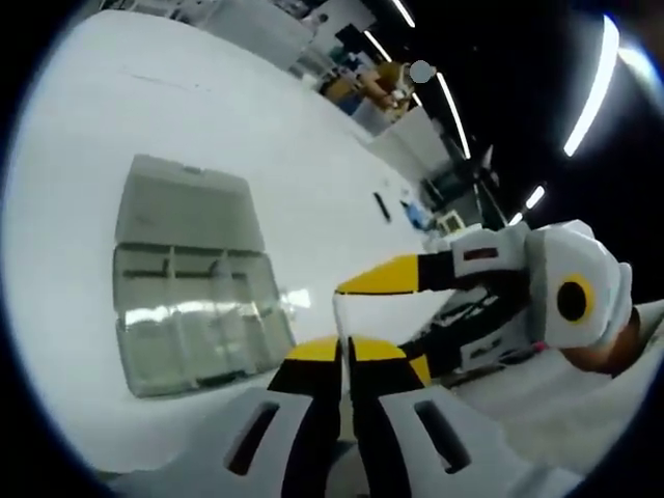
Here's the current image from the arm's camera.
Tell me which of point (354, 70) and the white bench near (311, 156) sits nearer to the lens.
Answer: white bench near (311, 156)
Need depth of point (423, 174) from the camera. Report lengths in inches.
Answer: 60.4
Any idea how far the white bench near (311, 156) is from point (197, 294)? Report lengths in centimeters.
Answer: 44.8
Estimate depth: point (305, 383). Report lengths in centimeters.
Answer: 6.7
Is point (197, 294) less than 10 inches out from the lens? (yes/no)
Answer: yes
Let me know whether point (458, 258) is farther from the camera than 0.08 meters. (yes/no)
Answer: yes
